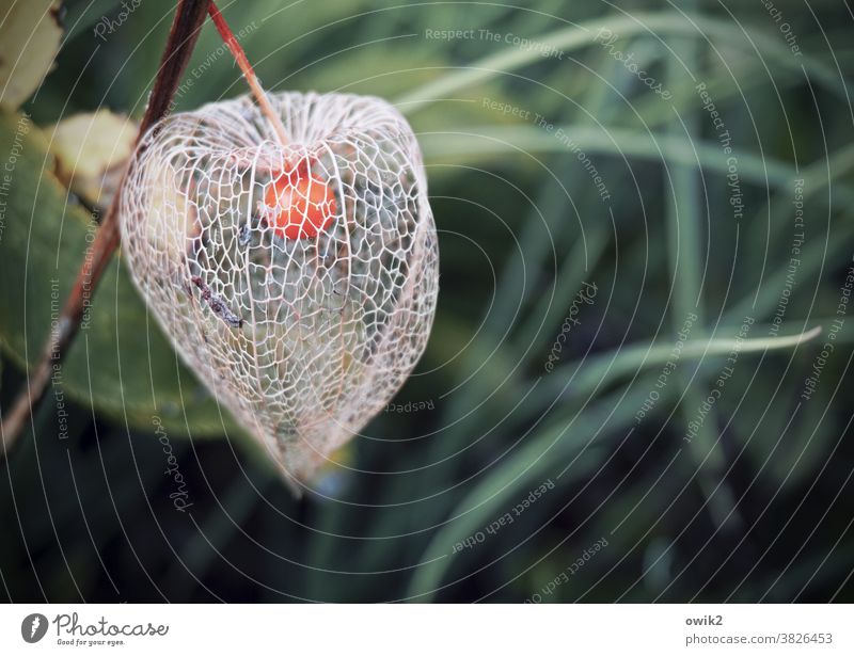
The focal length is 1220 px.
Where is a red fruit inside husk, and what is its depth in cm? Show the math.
Position in the image: (299, 203)
Edges: (297, 164), (302, 238)
Size in the image = sqrt((302 - 297)**2 + (238 - 164)**2) = 74 px
Real size ~ 1.0 cm
Distance from the camera = focal length * real size / size in the image = 1220 * 1.0 / 74 = 16.5 cm
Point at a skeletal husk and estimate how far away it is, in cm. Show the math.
Position in the image: (284, 288)
Edges: (236, 99), (342, 442)
Size in the image = sqrt((342 - 236)**2 + (442 - 99)**2) = 359 px
Real size ~ 5.1 cm
Distance from the camera = focal length * real size / size in the image = 1220 * 5.1 / 359 = 17.3 cm
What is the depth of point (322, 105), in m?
0.18
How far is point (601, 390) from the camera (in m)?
0.20
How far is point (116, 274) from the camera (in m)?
0.19
